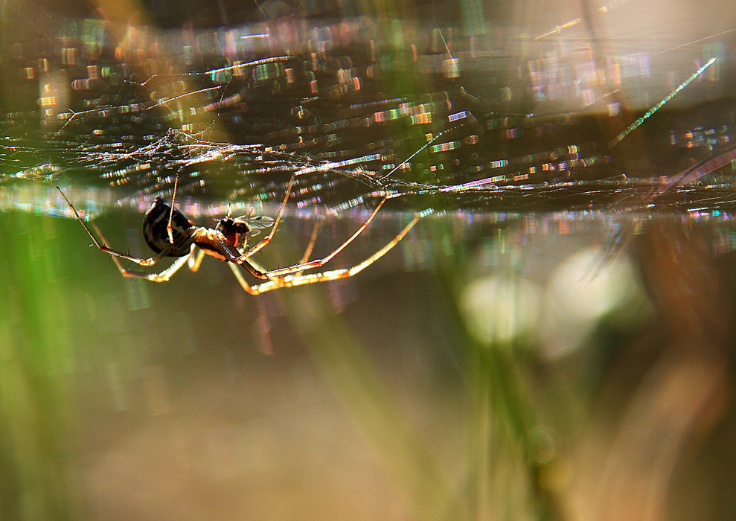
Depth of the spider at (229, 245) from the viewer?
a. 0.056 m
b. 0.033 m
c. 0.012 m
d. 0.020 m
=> b
